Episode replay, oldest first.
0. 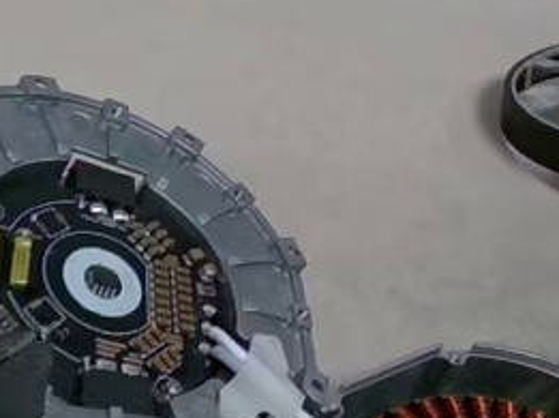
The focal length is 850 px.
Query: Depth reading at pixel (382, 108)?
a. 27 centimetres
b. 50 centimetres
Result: a.
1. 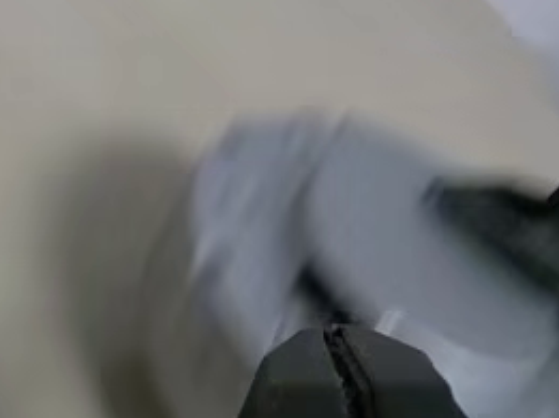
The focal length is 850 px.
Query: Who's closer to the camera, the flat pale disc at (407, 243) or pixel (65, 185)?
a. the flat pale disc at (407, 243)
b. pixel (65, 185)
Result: a.
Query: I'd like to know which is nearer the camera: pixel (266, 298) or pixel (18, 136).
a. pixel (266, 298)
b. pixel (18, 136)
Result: a.
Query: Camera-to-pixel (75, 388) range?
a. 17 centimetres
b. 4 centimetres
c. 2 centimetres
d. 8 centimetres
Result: a.
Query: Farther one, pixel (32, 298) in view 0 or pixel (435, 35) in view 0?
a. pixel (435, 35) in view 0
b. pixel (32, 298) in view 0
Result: a.
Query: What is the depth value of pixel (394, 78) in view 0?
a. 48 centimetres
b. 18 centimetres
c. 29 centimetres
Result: c.
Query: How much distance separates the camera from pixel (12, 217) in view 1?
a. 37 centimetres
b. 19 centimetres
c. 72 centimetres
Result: b.
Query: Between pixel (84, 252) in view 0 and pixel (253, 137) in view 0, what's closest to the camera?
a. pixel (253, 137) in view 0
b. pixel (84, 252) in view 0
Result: b.
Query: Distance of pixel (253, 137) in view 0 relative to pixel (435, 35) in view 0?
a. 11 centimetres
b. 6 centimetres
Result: a.
